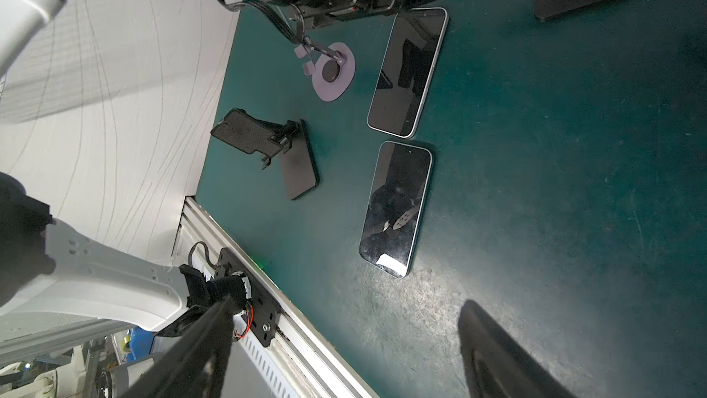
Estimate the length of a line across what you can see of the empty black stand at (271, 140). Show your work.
Real span ≈ 15.0 cm
Edge pixels: (234, 109), (317, 177)
Span in the image = √((317 − 234)² + (177 − 109)²) = 107 px
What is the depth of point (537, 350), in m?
0.242
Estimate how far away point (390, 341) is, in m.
0.327
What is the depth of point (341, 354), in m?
0.367
